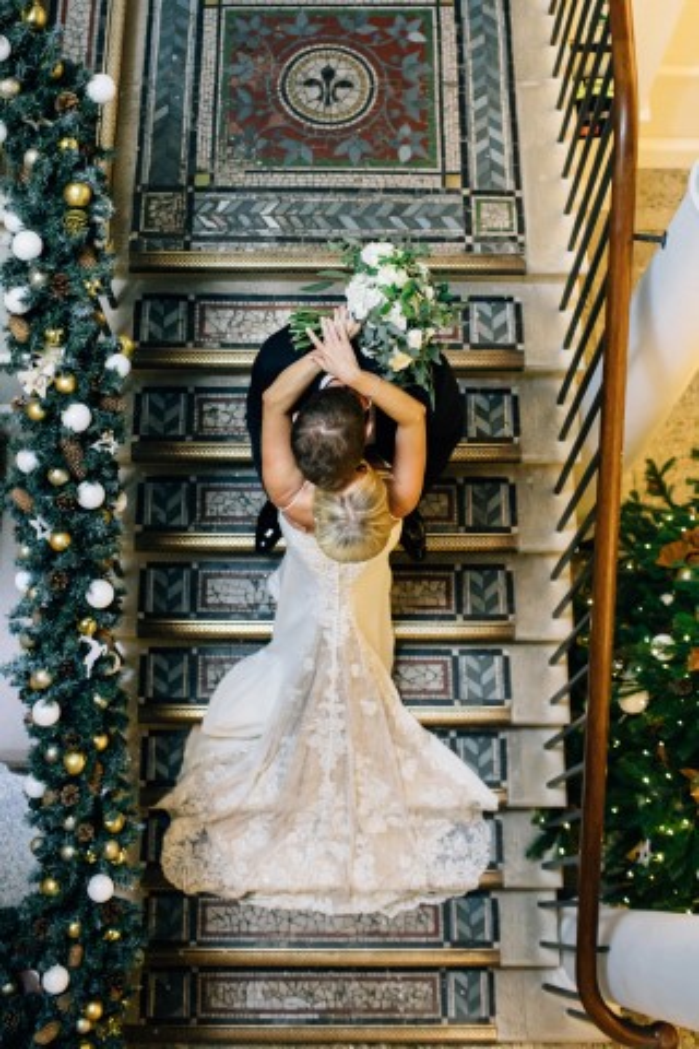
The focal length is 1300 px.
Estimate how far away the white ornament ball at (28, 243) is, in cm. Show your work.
Endpoints: (10, 245), (43, 245)
Real span ≈ 8.9 cm
Apparent span = 43 - 10 = 33 px
Depth = focal length × real span / apparent span = 1300 × 8.9 / 33 = 350.6 cm
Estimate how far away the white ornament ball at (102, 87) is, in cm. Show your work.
Endpoints: (101, 72), (101, 105)
Real span ≈ 9.3 cm
Apparent span = 105 - 72 = 33 px
Depth = focal length × real span / apparent span = 1300 × 9.3 / 33 = 366.4 cm
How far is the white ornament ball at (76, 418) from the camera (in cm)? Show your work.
Endpoints: (77, 402), (77, 433)
Real span ≈ 8.9 cm
Apparent span = 433 - 402 = 31 px
Depth = focal length × real span / apparent span = 1300 × 8.9 / 31 = 373.2 cm
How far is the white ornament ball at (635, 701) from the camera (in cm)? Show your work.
Endpoints: (618, 702), (648, 702)
Real span ≈ 10.1 cm
Apparent span = 648 - 618 = 30 px
Depth = focal length × real span / apparent span = 1300 × 10.1 / 30 = 437.7 cm
